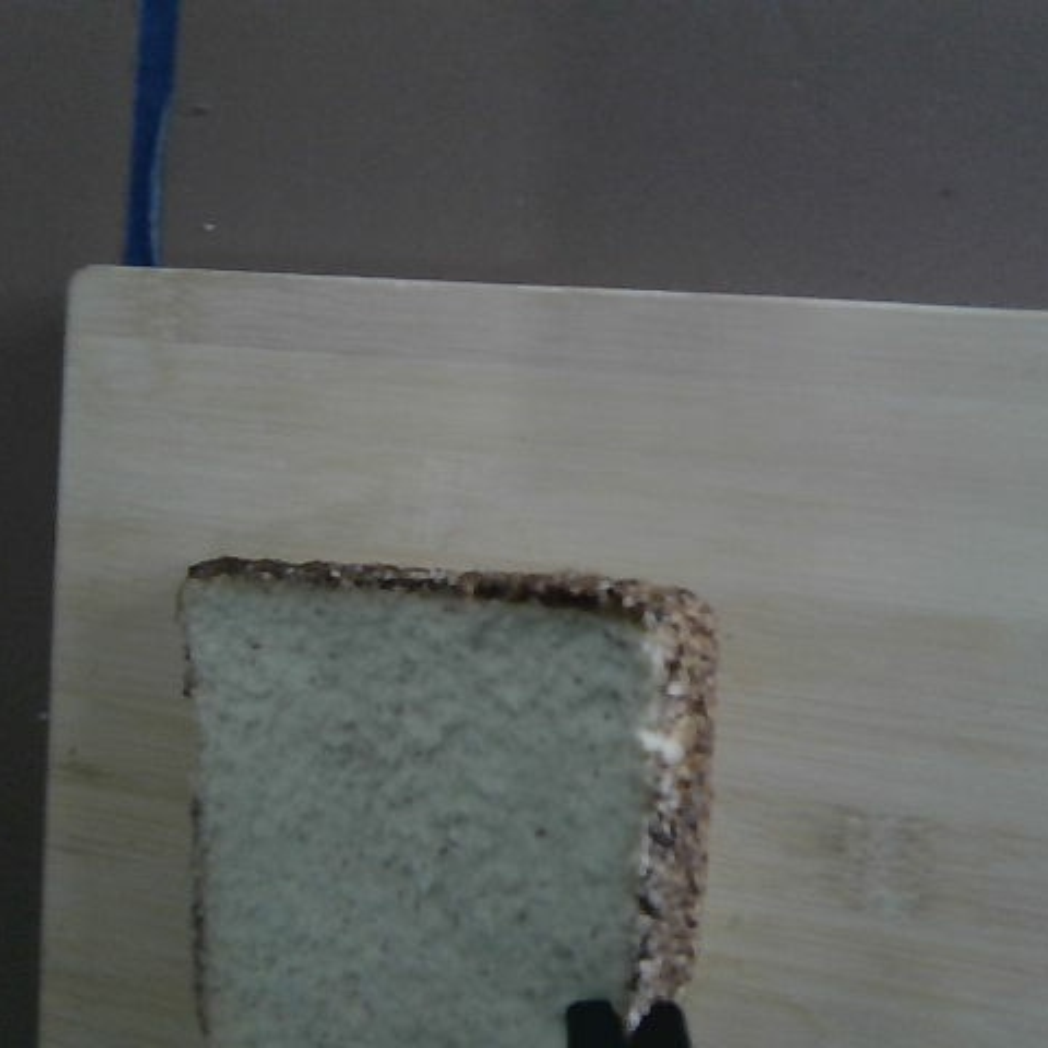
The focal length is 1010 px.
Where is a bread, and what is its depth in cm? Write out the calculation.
Pixel: (455, 780)
Edge pixels: (197, 803), (708, 803)
Size in pixels = 708 - 197 = 511 px
Real size ≈ 7.9 cm
Depth = focal length * real size / size in pixels = 1010 * 7.9 / 511 = 15.6 cm
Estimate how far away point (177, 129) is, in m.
0.23
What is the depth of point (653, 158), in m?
0.20
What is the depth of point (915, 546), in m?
0.17
